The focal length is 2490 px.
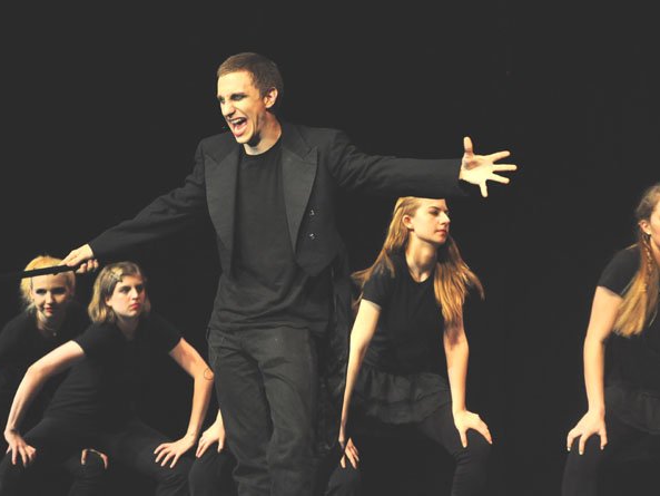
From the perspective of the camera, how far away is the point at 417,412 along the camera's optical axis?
9.09m

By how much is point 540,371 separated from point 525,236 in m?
0.56

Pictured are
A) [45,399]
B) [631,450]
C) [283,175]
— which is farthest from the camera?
[45,399]

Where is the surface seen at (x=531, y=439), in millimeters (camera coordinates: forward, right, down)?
(10261, 831, 789)

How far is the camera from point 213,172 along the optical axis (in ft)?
22.3

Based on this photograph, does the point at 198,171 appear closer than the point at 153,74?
Yes

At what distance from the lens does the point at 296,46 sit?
10321mm

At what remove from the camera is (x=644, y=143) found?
9.84 metres

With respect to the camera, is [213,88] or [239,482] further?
[213,88]

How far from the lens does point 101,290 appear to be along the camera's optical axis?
9568 millimetres

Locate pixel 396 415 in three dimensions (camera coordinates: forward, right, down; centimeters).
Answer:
(911, 24, 61)

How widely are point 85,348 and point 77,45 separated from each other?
169 cm

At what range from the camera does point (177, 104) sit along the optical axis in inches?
416

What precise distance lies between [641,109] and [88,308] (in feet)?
7.67

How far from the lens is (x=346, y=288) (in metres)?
6.76

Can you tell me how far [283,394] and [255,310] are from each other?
262 mm

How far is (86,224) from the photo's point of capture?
10.7 meters

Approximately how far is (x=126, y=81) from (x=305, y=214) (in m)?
4.06

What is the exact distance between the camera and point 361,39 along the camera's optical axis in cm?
1032

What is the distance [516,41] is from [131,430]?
2205 millimetres

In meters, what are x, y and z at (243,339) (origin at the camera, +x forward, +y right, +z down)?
(6.68, -0.23, 0.24)

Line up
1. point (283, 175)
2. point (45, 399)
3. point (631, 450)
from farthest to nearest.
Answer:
point (45, 399), point (631, 450), point (283, 175)

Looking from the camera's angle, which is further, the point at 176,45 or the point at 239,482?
the point at 176,45
